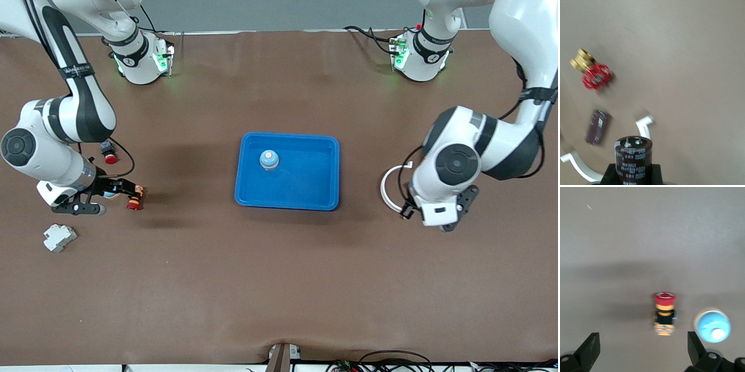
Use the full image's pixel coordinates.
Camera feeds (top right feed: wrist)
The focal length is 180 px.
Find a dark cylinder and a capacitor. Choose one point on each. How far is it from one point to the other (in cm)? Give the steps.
Dark cylinder: at (596, 127), depth ~ 33.1 cm
Capacitor: at (633, 168), depth ~ 13.9 cm
Gap across the image ~ 8.2 cm
Depth gap = 33.1 - 13.9 = 19.2 cm
Straight-line distance = sqrt(gap across the image**2 + depth gap**2) = sqrt(8.2**2 + 19.2**2) = 20.9 cm
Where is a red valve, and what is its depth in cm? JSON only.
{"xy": [595, 77], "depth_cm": 29.9}
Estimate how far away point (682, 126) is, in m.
0.315
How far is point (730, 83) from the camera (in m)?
0.291
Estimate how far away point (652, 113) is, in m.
0.324
